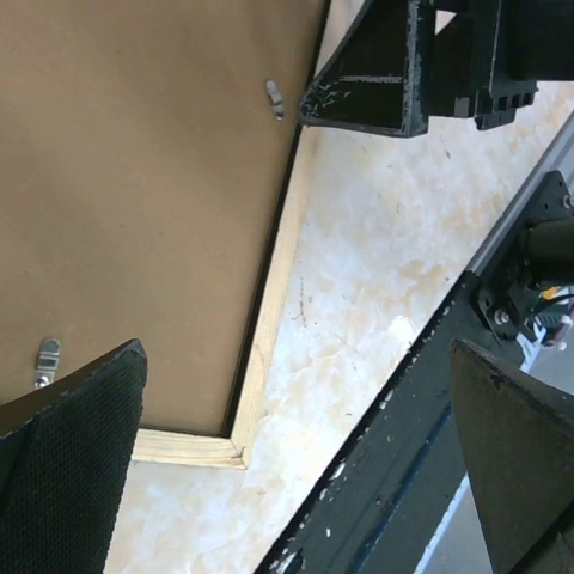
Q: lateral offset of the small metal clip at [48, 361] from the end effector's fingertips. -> Something like 11.4 centimeters to the left.
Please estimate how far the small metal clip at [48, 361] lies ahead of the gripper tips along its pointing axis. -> I'd say 4.4 centimeters.
